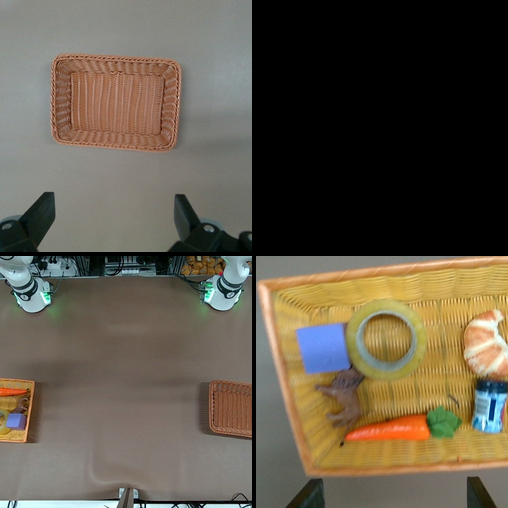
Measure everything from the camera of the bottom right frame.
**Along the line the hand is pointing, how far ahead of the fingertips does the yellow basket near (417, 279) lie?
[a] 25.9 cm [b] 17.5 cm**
b

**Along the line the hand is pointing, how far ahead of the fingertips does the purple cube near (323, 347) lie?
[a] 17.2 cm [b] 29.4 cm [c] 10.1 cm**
a

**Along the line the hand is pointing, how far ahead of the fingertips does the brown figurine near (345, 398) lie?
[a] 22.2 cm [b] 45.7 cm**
a

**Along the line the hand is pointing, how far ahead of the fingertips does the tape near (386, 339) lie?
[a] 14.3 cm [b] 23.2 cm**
b

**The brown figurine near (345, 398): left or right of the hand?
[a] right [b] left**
b

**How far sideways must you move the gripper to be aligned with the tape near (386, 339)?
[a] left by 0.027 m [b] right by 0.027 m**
a

